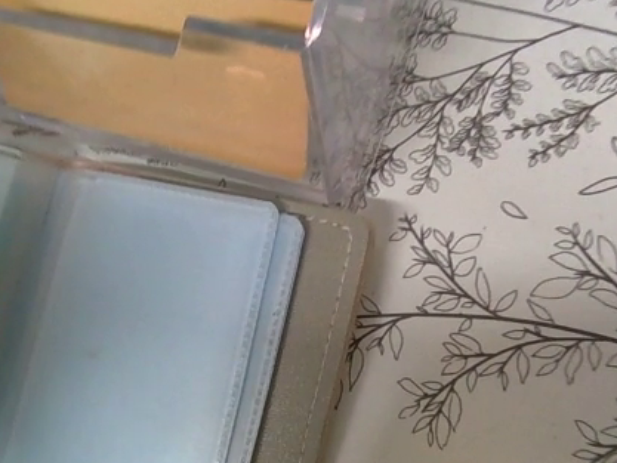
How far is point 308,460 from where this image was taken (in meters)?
0.118

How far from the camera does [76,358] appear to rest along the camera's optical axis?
129 millimetres

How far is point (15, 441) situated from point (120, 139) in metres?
0.076

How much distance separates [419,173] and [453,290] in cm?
2.6

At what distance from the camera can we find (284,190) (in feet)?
0.429

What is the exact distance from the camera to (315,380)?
0.400ft

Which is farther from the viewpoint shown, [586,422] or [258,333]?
[258,333]

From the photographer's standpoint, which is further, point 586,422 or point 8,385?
point 8,385

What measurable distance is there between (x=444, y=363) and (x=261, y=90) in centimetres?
6.6

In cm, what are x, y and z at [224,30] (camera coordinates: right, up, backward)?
(-1.6, 3.8, -11.2)

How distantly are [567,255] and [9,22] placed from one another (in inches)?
5.08

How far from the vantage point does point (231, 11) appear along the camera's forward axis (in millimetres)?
110

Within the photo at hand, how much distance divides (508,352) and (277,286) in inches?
1.99

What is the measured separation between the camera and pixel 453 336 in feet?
0.383

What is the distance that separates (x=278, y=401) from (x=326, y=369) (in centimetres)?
1.3

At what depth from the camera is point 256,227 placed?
0.433ft

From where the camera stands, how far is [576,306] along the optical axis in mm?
112

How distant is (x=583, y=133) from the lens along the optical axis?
119 millimetres

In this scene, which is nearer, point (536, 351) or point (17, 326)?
point (536, 351)

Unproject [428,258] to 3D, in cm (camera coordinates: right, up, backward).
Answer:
(2.5, -0.6, -12.2)

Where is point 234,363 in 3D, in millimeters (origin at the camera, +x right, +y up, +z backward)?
(-16, -29, -127)
